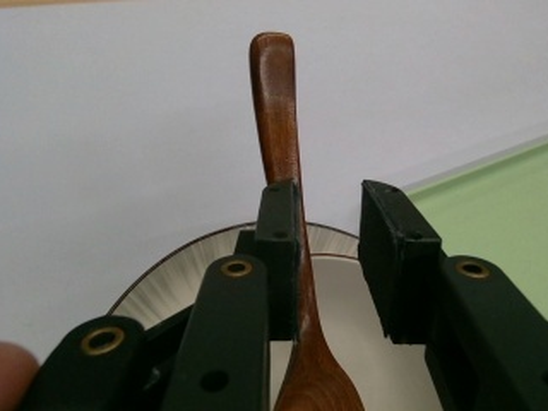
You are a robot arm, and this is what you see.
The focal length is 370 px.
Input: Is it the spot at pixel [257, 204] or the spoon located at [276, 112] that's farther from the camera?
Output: The spot at pixel [257, 204]
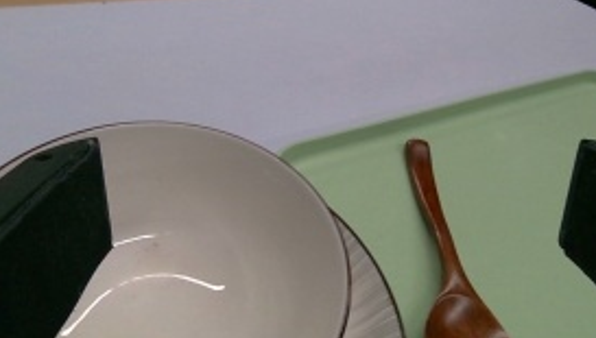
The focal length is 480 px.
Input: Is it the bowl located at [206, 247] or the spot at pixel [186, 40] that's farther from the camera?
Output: The spot at pixel [186, 40]
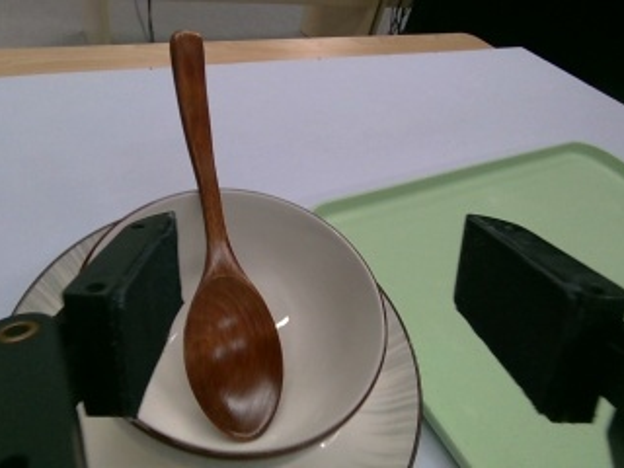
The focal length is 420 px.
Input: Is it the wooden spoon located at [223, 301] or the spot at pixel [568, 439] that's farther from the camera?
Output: The spot at pixel [568, 439]
